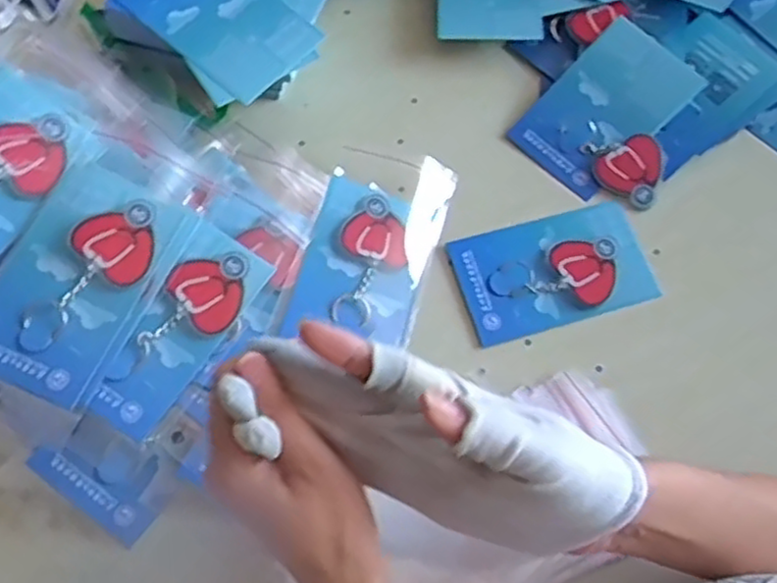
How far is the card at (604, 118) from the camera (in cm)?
55.3
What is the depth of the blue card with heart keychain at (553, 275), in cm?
51.3
